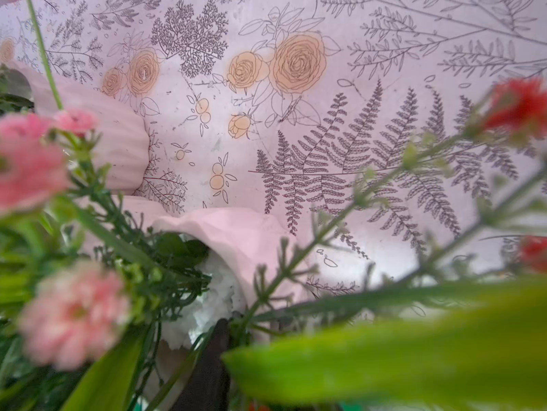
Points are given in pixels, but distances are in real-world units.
[INFO] distance between the spot at [330, 100] and the spot at [102, 68]: 9.4 in.
[INFO] distance camera to the spot at [102, 68]: 8.8 in.
[INFO] greater camera distance (the spot at [291, 122], the spot at [183, 24]): The spot at [183, 24].
